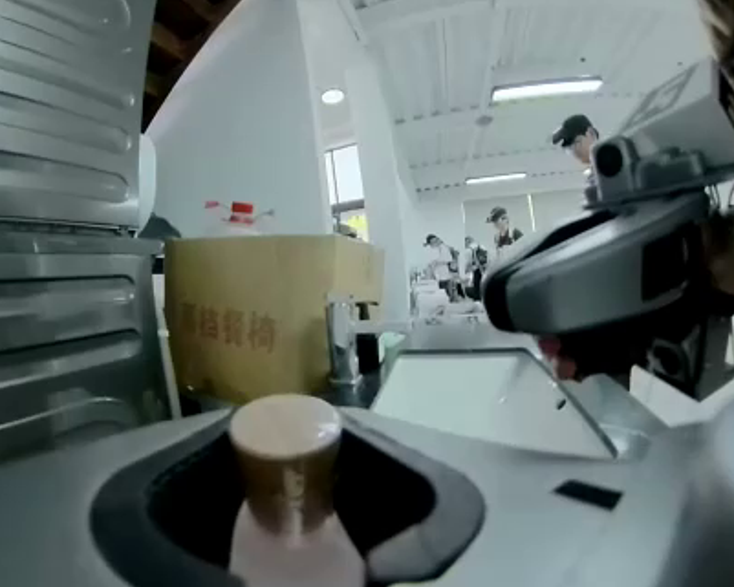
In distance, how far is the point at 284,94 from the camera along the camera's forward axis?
1069mm

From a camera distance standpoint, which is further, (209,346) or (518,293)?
(209,346)

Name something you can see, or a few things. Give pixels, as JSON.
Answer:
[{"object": "round brown cap", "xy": [288, 454]}]

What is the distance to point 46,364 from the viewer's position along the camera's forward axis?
20.5cm

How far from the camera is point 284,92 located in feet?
3.503

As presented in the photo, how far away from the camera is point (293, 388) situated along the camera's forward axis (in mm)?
574

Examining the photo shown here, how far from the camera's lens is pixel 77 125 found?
0.734 feet

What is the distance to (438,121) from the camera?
332.0 cm

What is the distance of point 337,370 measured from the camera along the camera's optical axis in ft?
1.633

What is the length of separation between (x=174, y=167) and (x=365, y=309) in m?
1.520

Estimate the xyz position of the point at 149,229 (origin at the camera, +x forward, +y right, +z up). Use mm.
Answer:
(889, -888, 266)

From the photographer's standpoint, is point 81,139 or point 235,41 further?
point 235,41

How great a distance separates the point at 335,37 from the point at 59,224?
2044 millimetres

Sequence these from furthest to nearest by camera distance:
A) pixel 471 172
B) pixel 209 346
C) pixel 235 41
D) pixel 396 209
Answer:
pixel 471 172
pixel 396 209
pixel 235 41
pixel 209 346

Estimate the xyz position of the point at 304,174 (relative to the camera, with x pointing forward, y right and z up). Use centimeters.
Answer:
(109.7, -24.9, 51.2)

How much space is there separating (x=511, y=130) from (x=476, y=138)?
0.524 m

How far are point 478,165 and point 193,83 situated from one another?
4641 millimetres

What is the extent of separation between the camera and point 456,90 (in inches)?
105.47
